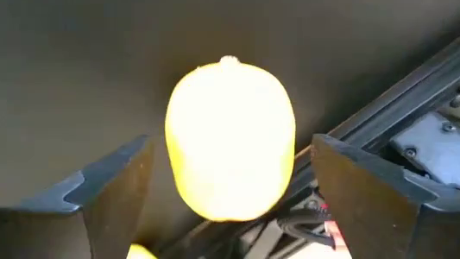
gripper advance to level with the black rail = 0.057 metres.
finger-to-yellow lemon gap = 0.014 metres.
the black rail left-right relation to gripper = Right.
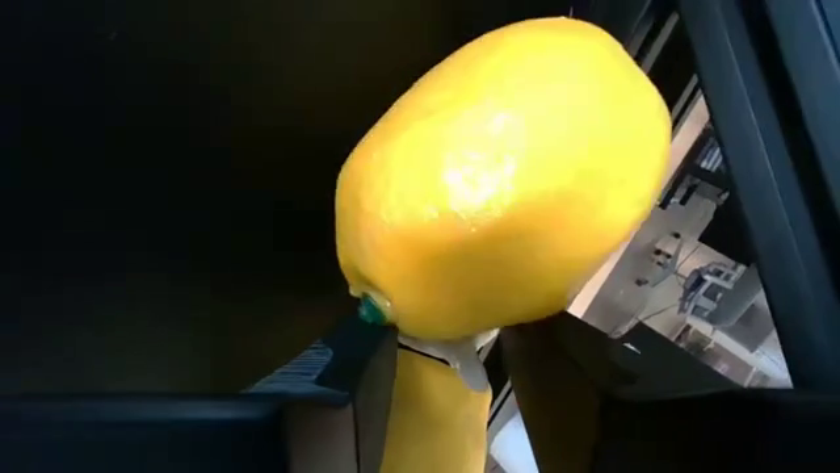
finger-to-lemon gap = 0.053 metres.
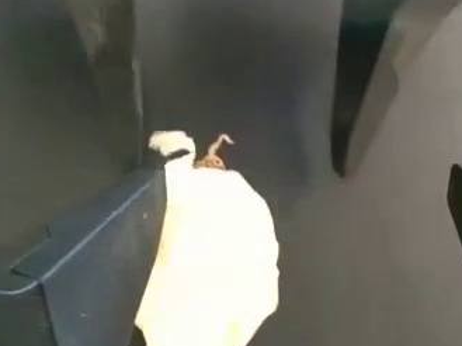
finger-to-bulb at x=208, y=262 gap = 0.033 metres.
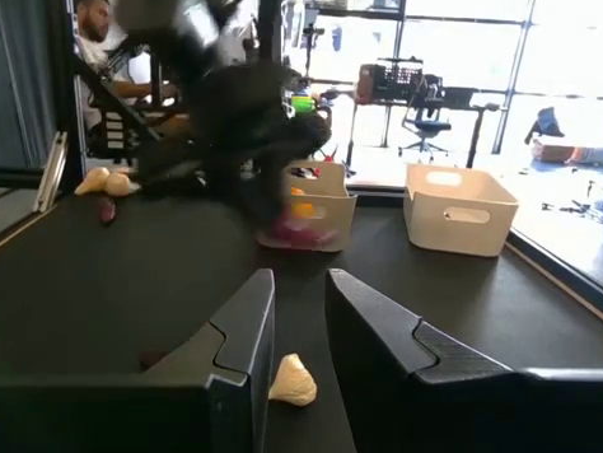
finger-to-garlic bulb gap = 0.214 metres.
